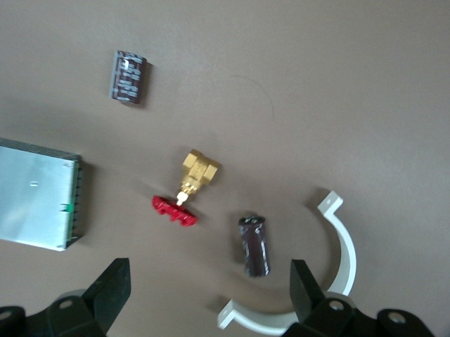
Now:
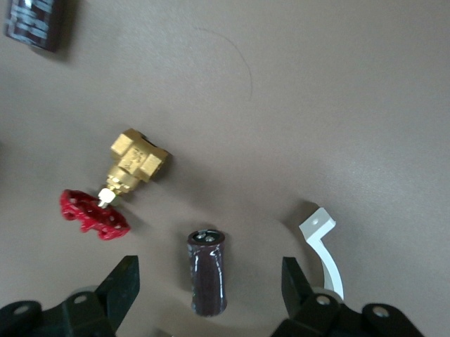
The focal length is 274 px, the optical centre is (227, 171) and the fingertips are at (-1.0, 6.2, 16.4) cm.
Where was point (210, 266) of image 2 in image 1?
[256, 241]
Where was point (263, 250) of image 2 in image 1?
[292, 226]
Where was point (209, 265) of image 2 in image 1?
[255, 240]
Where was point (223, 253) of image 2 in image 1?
[265, 231]
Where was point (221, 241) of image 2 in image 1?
[262, 222]
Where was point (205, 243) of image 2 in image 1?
[251, 224]
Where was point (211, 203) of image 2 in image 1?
[252, 195]
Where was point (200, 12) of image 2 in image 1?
[232, 65]
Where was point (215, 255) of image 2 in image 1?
[259, 232]
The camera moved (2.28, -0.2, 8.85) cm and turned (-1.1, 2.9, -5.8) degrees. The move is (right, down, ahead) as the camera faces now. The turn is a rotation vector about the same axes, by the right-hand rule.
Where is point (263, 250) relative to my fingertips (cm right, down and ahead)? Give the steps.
Same point in image 1: (292, 226)
Lens distortion: small
Corrected for the turn = (292, 226) rotated by (1.1, -2.9, 5.8) degrees = (272, 226)
Shift in y = 226 - 250 = -24 px
Pixels from centre = 226 - 171 = 55 px
Depth = (focal length × move down - pixels from centre × move ahead) / shift = (274 × (-0.2) - 55 × 8.85) / (-24) = (-54.8 - 486.75) / (-24) = -541.55 / (-24) = 22.6 cm
Right of the camera = (x - centre x) × depth / focal length = (263 - 227) × 22.6 / 274 = 3.0 cm
Down from the camera = (y - centre y) × depth / focal length = (250 - 171) × 22.6 / 274 = 6.5 cm
From the fingertips = (right, down, depth) - fingertips = (3.0, 6.5, 22.6) - (-1.0, 6.2, 16.4) = (4.0, 0.3, 6.2) cm
Between the fingers? no
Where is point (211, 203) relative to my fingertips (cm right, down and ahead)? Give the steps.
Same point in image 1: (252, 195)
Lens distortion: small
Corrected for the turn = (252, 195) rotated by (1.1, -2.9, 5.8) degrees = (236, 191)
Shift in x = 236 - 211 = 25 px
Pixels from centre = 236 - 227 = 9 px
Depth = (focal length × move right - pixels from centre × move ahead) / shift = (274 × 2.28 - 9 × 8.85) / 25 = (624.72 - 79.65) / 25 = 545.07 / 25 = 21.8 cm
Right of the camera = (x - centre x) × depth / focal length = (211 - 227) × 21.8 / 274 = -1.3 cm
Down from the camera = (y - centre y) × depth / focal length = (203 - 171) × 21.8 / 274 = 2.5 cm
From the fingertips = (right, down, depth) - fingertips = (-1.3, 2.5, 21.8) - (-1.0, 6.2, 16.4) = (-0.3, -3.7, 5.4) cm
Between the fingers? no
